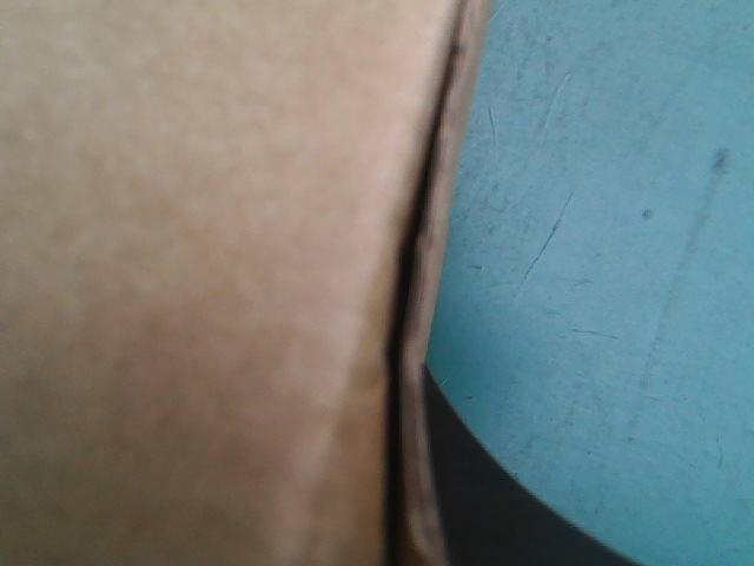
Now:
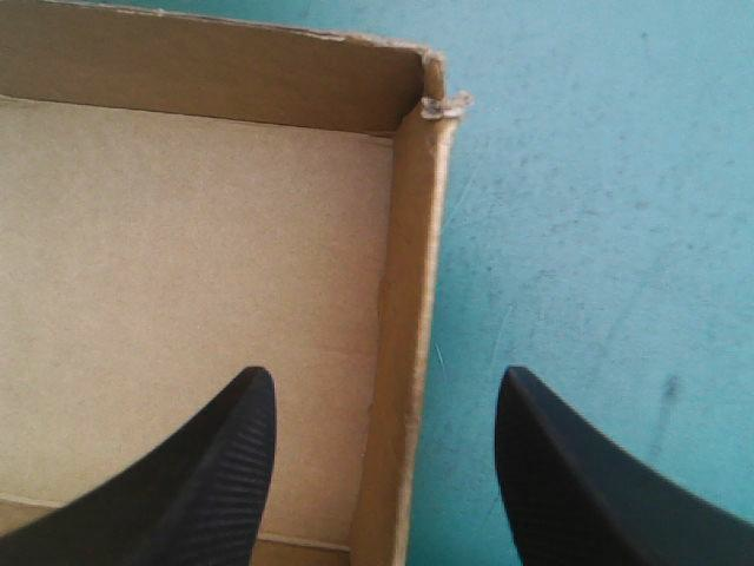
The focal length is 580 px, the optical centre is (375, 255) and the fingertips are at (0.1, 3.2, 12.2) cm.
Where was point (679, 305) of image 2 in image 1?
[732, 81]
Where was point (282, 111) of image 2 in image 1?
out of view
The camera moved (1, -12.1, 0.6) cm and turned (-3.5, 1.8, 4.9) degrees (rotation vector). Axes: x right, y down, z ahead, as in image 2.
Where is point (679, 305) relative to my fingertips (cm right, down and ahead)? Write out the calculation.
Match in image 1: (732, 81)
Lens distortion: small
Without the rotation = (732, 81) rotated by (3.5, -1.8, -4.9) degrees = (697, 16)
Parallax in y = 16 - 305 = -289 px
Pixels from centre = 16 - 255 = -239 px
Depth = (focal length * move down - pixels from centre * move ahead) / parallax = (580 * (-12.1) - (-239) * 0.6) / (-289) = (-7018 - (-143.4)) / (-289) = -6874.6 / (-289) = 23.8 cm
Right of the camera: about 12.3 cm
Down from the camera: about 2.0 cm
From the fingertips = (right, down, depth) - fingertips = (12.3, 2.0, 23.8) - (0.1, 3.2, 12.2) = (12.2, -1.2, 11.6) cm
Between the fingers? no
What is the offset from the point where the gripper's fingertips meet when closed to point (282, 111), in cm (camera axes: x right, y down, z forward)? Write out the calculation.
Match in image 1: out of view, so can't triangulate
Depth by eye: about 22.3 cm
Right of the camera = (x - centre x) * depth / focal length = (282 - 375) * 22.3 / 580 = -3.6 cm
Down from the camera = (y - centre y) * depth / focal length = (111 - 255) * 22.3 / 580 = -5.5 cm
From the fingertips = (right, down, depth) - fingertips = (-3.6, -5.5, 22.3) - (0.1, 3.2, 12.2) = (-3.7, -8.7, 10.1) cm
Between the fingers? no
